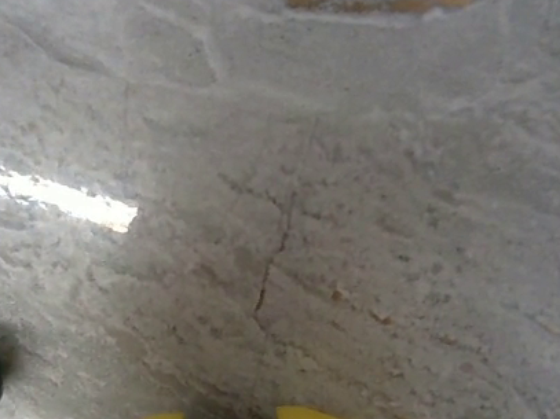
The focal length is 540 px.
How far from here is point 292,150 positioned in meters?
0.074

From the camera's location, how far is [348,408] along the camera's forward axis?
0.090m

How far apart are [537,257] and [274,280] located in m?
0.037

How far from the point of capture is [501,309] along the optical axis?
0.082 meters

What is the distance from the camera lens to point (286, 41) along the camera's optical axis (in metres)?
0.069

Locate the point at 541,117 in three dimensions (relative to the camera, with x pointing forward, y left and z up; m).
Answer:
(0.072, -0.033, 0.012)

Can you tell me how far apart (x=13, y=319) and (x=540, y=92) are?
3.35 inches

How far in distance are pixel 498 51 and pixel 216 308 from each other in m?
0.052

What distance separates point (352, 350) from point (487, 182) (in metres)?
0.032

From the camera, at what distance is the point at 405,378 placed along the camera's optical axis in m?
0.087

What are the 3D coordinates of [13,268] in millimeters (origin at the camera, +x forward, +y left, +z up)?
(82, 43, -10)

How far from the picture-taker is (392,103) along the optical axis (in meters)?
0.071

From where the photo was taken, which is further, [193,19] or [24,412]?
[24,412]

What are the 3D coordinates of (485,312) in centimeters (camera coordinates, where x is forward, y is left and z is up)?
(8.2, -3.0, -1.5)

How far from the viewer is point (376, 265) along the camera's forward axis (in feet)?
0.262

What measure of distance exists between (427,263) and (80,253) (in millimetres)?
52

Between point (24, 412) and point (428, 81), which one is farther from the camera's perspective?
point (24, 412)

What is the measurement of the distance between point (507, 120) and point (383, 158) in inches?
0.62

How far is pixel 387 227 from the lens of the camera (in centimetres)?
7.8

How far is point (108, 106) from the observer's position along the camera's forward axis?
7.3 centimetres
